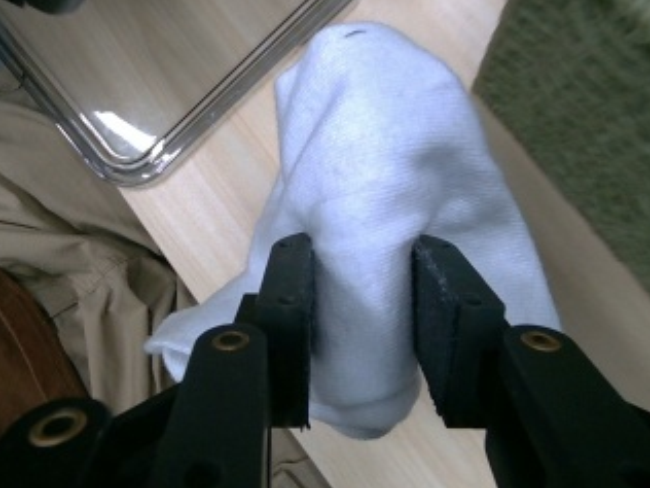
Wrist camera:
(1) What's farther from the viewpoint: the point at (159, 419) or the point at (214, 276)?
Solution: point at (214, 276)
(2) Estimate depth: the point at (68, 408). [centimeters] Just the number.
Solution: 6.1
(3) Camera-to-point at (459, 40) range, in centimeters? Just the number.
Solution: 21.7
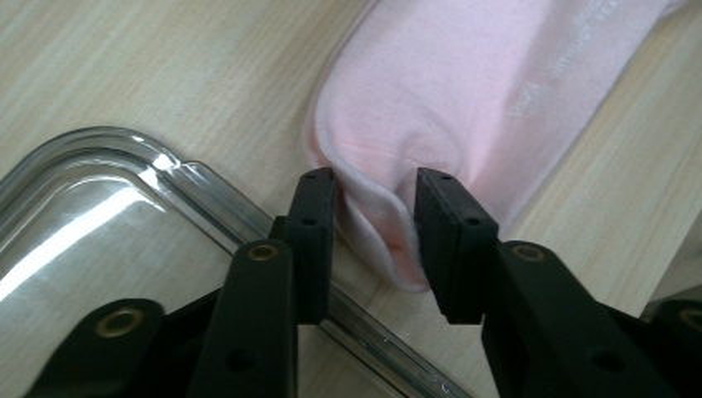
(4) What's farther from the viewpoint: the hem at pixel (376, 224) or the point at (697, 218)?
Solution: point at (697, 218)
(5) Estimate depth: the point at (108, 156). [centimeters] Just the number.
Solution: 11.0
(6) Camera-to-point at (292, 32) range, in centimeters? Just the number.
Solution: 11.9
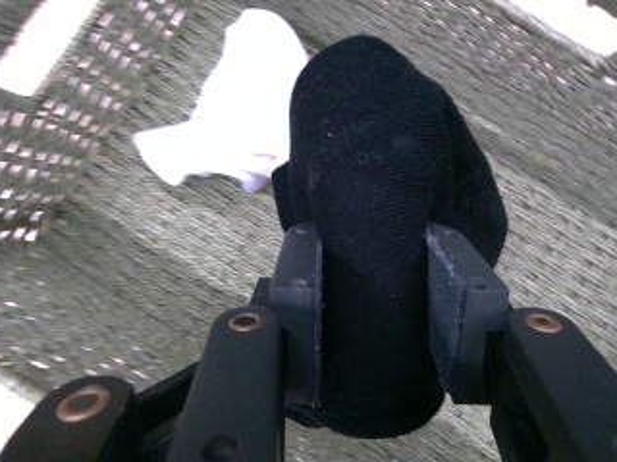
(7) What's farther from the viewpoint: the point at (172, 218) or the white sock at pixel (236, 106)?
Solution: point at (172, 218)
(8) Estimate depth: the point at (26, 239). [centimeters] Just the number.
Solution: 26.7
(9) Camera-to-point at (137, 172) range, in centimeters? Just the number.
Solution: 27.9
